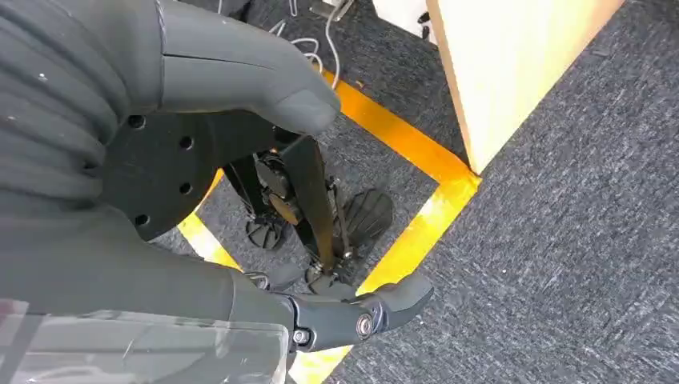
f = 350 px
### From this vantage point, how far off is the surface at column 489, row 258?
About 61 cm.

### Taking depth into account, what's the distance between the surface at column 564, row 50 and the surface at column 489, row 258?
Roughly 36 cm.

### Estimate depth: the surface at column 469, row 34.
I'd estimate 33 cm.

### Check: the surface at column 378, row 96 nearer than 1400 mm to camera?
Yes.

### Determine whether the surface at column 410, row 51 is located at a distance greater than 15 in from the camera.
Yes.

